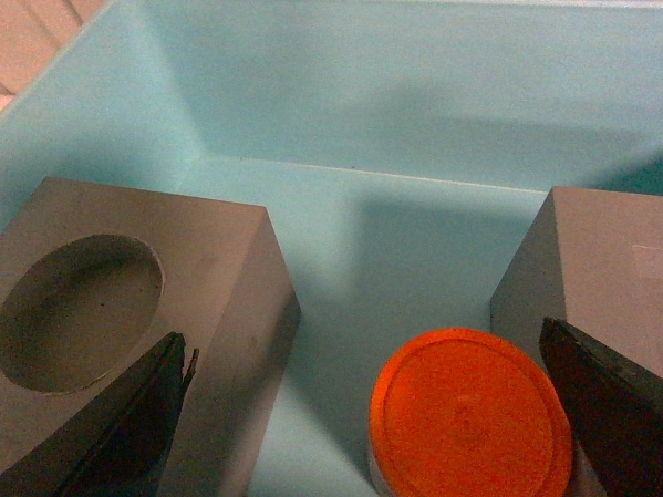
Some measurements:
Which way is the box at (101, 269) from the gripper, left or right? left
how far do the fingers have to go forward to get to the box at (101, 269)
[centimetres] 5.1
